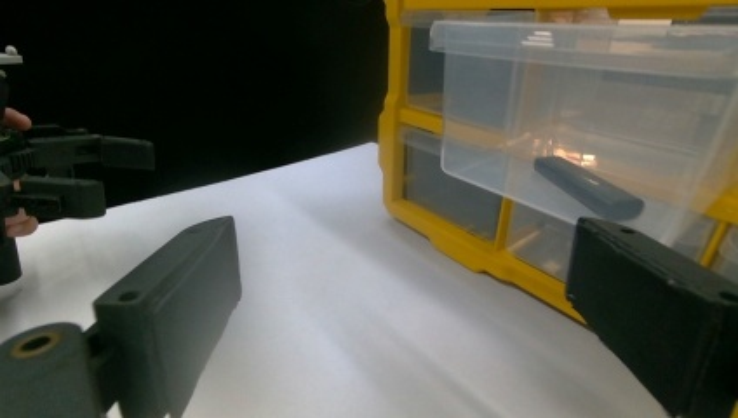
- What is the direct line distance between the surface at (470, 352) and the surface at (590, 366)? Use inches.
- Straight line: 2.9 inches.
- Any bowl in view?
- No
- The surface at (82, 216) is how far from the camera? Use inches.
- It's about 8.8 inches away.
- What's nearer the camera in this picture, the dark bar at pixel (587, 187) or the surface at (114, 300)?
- The nearer one is the surface at (114, 300).
